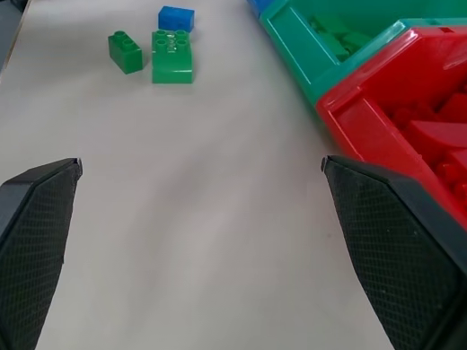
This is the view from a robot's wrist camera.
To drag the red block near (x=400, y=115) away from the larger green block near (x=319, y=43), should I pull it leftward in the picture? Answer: No
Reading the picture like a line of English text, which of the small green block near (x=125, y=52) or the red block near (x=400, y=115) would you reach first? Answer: The small green block
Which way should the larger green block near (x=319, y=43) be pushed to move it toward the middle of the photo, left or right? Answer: Left
